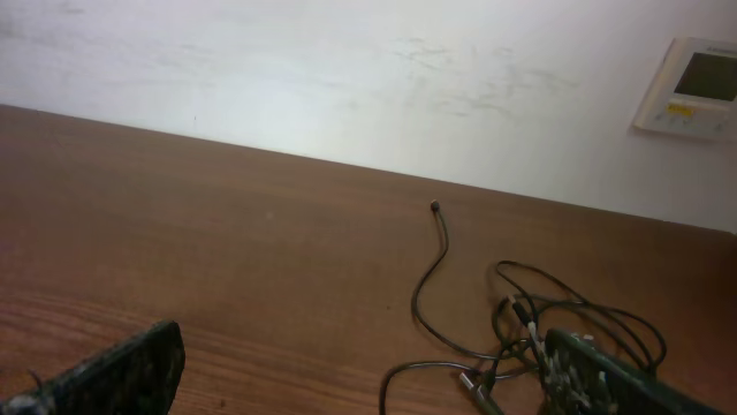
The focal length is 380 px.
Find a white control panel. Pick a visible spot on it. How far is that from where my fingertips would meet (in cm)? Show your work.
Where the fingertips would meet: at (364, 343), depth ≈ 9.5 cm
White control panel: at (691, 85), depth ≈ 50.9 cm
Forward = object depth - fingertip depth = 50.9 - 9.5 = 41.4 cm
Right of the fingertips ≈ 44.9 cm
Down from the fingertips ≈ -20.0 cm
Straight-line distance = √(forward² + right² + down²) = √(41.4² + 44.9² + (-20.0)²) = 64.3 cm
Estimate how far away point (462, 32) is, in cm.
52.3
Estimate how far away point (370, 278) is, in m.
0.38
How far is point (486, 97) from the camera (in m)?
0.56
